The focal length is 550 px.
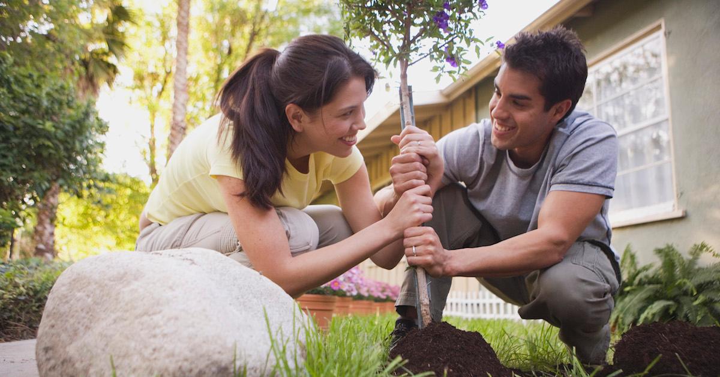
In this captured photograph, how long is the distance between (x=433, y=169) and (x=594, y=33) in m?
4.95

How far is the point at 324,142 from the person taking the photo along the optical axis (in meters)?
2.74

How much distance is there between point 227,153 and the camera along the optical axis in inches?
104

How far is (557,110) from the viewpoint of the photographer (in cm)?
288

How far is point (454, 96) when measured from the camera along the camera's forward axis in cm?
943

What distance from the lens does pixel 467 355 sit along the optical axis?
6.36 ft

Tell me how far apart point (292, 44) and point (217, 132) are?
59 cm

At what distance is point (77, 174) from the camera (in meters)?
8.27

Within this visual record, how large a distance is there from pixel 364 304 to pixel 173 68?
16.9 metres

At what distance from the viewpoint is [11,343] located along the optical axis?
383 cm

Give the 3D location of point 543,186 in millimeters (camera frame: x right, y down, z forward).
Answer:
(952, -8, 2848)

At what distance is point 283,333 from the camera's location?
1932 mm

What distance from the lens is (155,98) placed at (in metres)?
22.0

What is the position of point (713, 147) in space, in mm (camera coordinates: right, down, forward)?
(3402, -396, 5281)

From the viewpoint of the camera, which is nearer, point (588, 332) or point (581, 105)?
point (588, 332)

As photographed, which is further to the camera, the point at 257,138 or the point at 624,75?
the point at 624,75

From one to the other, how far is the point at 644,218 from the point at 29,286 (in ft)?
20.8

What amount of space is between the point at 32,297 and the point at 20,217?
245 centimetres

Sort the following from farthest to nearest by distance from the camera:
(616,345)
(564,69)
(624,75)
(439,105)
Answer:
1. (439,105)
2. (624,75)
3. (564,69)
4. (616,345)

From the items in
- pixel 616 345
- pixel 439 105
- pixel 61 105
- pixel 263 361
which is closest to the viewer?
pixel 263 361

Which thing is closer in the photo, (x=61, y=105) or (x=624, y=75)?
(x=624, y=75)

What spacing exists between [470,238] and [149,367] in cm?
202

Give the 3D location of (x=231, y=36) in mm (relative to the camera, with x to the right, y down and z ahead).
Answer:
(-4557, -5385, 19406)
